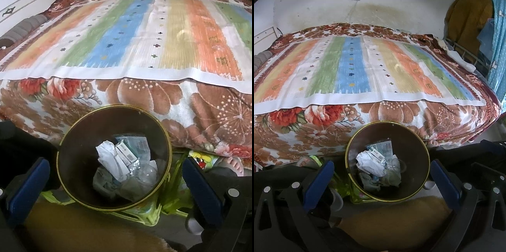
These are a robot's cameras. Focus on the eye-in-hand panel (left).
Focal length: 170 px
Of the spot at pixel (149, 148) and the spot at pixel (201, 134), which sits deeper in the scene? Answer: the spot at pixel (149, 148)
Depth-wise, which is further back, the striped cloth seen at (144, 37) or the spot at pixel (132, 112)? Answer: the striped cloth seen at (144, 37)
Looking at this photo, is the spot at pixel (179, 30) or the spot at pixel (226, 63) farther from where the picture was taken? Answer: the spot at pixel (179, 30)
